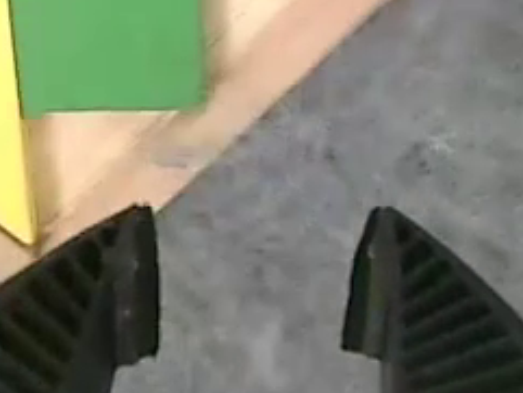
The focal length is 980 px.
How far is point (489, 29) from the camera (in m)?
0.201
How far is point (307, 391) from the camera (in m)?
0.233
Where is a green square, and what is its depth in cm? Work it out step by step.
Position in the image: (103, 20)
Edge pixels: (14, 26), (202, 16)
Size in pixels = sqrt((202 - 14)^2 + (26 - 16)^2) = 188 px
Physical size: about 3.5 cm
Depth = focal length * physical size / size in pixels = 980 * 3.5 / 188 = 18.2 cm
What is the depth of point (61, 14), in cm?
18.4
